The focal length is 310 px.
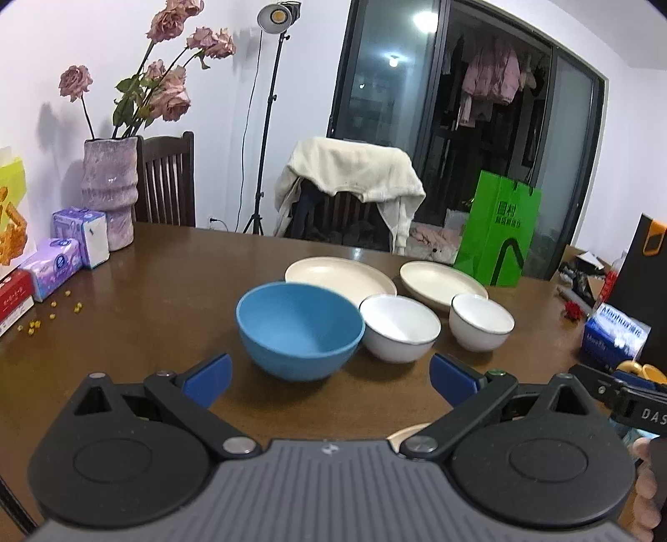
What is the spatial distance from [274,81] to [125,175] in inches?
52.06

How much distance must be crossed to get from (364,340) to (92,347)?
375 mm

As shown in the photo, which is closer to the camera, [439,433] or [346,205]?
[439,433]

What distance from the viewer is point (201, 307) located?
45.7 centimetres

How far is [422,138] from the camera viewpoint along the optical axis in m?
1.96

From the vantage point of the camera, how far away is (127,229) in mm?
586

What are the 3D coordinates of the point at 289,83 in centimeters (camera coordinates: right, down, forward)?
(-24.6, -114.4, 155.8)

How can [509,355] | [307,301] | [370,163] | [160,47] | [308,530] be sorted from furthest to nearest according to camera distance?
[370,163] → [160,47] → [509,355] → [307,301] → [308,530]

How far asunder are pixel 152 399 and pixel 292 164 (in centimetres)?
136.1

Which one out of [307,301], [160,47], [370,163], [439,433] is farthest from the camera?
[370,163]

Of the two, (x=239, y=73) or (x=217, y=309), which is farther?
(x=239, y=73)

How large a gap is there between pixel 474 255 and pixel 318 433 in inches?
23.88

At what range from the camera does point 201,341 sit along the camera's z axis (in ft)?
1.28

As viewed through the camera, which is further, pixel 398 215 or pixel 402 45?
pixel 402 45

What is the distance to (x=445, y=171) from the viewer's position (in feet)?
11.94

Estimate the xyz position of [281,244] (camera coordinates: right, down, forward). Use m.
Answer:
(-0.122, -0.083, 0.748)

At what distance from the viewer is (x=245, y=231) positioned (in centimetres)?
186.4

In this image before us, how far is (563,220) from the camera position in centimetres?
227.7

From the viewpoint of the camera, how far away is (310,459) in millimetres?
55

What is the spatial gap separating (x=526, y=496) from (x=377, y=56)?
7.589 feet

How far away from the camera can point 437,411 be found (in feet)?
1.13

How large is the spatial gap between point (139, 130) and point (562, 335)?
4.149ft

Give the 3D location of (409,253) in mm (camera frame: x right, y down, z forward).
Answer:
(789, -254, 3092)
